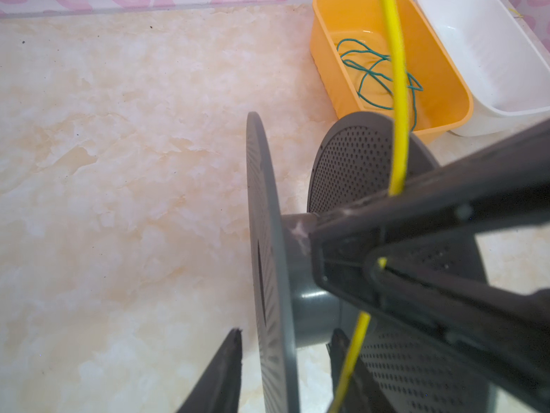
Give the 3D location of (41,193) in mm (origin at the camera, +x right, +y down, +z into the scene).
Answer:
(-247, -13, 261)

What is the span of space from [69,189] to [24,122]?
0.333ft

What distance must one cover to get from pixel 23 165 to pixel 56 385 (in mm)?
213

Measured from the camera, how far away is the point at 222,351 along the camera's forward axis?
80 millimetres

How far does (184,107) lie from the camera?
0.317 m

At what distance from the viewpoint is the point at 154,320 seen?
0.234 meters

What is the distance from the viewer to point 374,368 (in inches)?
5.00

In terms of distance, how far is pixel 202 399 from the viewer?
0.204 ft

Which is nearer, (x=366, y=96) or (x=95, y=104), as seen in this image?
(x=95, y=104)

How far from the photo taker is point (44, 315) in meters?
0.226

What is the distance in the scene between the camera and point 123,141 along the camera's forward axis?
291 mm

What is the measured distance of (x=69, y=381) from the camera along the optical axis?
0.212m

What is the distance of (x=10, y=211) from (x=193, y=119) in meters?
0.207

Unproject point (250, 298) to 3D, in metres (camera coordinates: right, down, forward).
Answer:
(-0.025, 0.090, 0.249)

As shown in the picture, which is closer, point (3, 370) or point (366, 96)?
point (3, 370)

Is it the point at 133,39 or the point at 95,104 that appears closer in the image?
the point at 95,104

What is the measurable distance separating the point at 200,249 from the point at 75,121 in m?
0.212
